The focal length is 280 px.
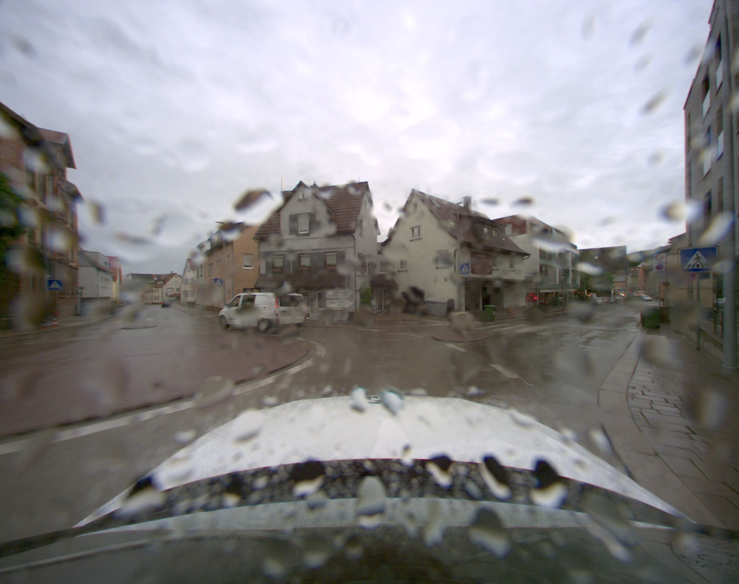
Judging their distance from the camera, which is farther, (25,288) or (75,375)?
(25,288)

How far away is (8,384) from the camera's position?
14.7ft

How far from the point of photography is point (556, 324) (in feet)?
52.8

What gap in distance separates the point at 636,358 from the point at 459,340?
4.47 metres

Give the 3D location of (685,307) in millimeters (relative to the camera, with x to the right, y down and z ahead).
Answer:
(30995, 1651, 27539)

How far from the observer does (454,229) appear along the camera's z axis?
21.3m

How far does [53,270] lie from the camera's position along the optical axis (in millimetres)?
22514

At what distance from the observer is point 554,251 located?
36767 millimetres

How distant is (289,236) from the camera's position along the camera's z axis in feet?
61.5

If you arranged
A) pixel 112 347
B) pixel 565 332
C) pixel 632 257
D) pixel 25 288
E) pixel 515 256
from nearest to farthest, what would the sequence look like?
pixel 112 347 → pixel 632 257 → pixel 565 332 → pixel 25 288 → pixel 515 256

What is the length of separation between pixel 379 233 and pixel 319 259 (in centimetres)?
773

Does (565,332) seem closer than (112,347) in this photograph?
No

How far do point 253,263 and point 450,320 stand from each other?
60.8ft

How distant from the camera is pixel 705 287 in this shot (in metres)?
26.6

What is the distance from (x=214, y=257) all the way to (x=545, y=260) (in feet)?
127

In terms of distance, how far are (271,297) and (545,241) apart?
1371 inches

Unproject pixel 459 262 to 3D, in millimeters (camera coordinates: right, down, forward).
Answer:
(6001, -1920, 19532)

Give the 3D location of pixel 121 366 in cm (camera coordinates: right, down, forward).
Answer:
(-519, 154, 567)

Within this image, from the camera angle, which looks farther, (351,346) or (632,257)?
(632,257)

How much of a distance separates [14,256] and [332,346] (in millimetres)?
20985

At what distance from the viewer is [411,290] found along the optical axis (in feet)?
78.1

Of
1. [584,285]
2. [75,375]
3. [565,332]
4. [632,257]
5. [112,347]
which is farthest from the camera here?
[584,285]

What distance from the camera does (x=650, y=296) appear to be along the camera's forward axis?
30.6 feet
